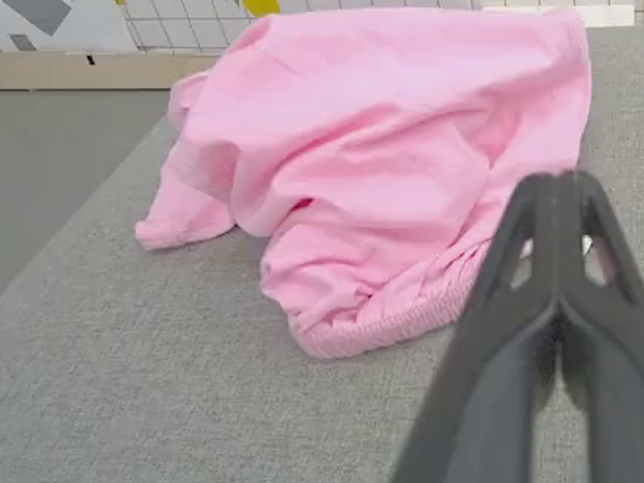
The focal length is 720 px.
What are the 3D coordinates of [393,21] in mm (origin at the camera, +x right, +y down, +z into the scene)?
(27, -88, 286)

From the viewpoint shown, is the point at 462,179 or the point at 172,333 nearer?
the point at 462,179

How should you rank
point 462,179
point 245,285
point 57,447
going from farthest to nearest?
point 245,285, point 57,447, point 462,179

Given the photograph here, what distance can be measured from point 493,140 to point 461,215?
0.113ft

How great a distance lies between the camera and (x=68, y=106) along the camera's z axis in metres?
1.327

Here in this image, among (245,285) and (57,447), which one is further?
(245,285)

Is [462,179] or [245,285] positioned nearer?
[462,179]

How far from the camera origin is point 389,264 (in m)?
0.281

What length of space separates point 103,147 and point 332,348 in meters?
0.976

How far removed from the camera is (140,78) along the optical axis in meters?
1.275

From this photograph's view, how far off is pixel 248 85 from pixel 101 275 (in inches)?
5.87

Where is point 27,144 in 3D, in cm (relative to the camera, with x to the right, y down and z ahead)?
(-44.5, -15.7, 126.3)

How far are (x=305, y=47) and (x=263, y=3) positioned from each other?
2.780 feet

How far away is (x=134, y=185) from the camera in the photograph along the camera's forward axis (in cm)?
45.5

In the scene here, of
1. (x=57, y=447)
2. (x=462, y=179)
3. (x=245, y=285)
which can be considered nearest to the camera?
(x=462, y=179)

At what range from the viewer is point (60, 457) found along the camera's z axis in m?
0.315

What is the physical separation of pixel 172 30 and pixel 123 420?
3.164 feet

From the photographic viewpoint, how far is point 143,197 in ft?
1.445

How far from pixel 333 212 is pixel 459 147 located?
0.053 metres

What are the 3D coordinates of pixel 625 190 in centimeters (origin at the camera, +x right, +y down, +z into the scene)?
(13.7, -2.2, 31.1)

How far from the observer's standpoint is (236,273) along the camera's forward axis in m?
0.357

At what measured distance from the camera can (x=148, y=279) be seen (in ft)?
1.242

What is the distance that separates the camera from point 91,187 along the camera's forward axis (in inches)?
44.48
